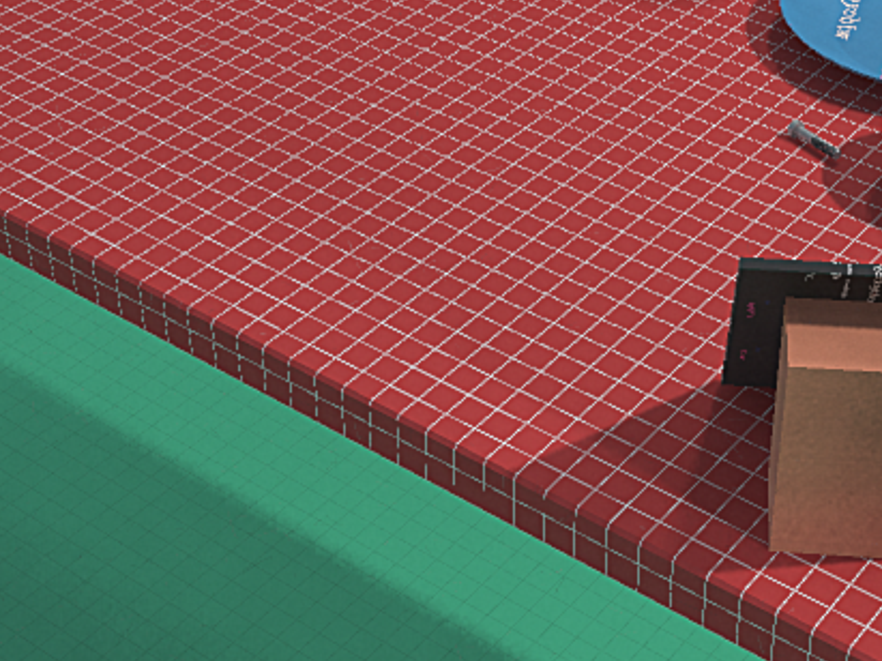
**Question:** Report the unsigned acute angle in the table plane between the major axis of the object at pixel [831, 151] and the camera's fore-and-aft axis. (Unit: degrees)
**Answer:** 34

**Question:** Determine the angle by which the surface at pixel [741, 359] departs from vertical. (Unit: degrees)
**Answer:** 32

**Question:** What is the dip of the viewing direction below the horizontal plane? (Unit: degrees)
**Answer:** 38

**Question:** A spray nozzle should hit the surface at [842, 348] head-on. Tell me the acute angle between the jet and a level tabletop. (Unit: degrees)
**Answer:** 90

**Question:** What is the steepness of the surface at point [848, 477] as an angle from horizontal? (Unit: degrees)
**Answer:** 90

